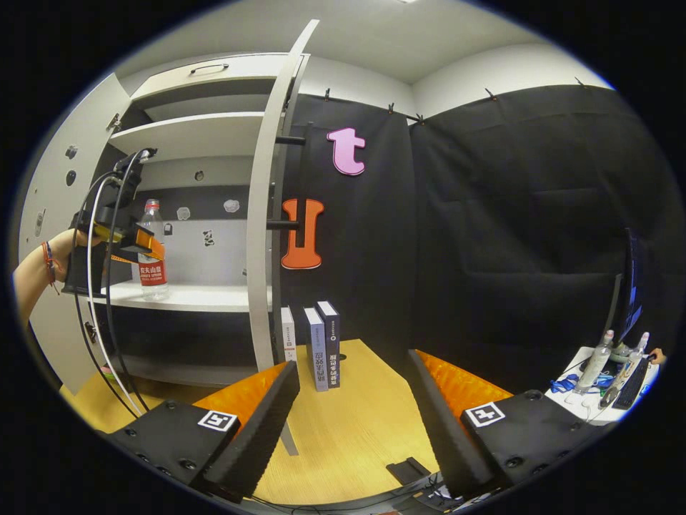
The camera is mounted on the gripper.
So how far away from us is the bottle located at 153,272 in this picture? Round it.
Approximately 35 cm.
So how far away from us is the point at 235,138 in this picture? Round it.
Approximately 51 cm.
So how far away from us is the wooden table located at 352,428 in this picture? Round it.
Approximately 44 cm.
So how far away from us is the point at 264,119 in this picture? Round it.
Approximately 16 cm.
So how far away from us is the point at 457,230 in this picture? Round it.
Approximately 92 cm.
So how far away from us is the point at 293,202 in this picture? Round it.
Approximately 92 cm.
